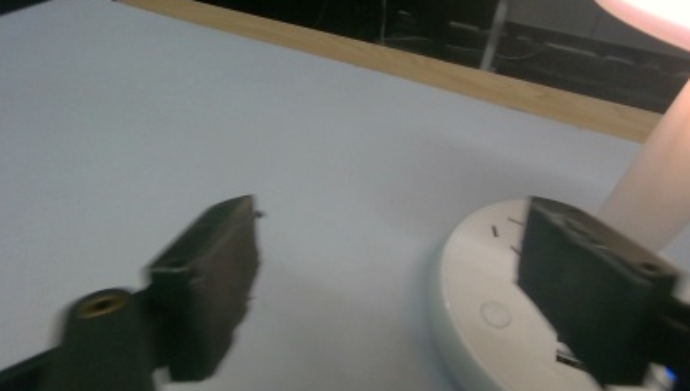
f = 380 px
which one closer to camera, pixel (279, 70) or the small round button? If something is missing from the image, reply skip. the small round button
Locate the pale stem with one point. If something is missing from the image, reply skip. (668, 166)
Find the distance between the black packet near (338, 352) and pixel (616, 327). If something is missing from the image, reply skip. skip
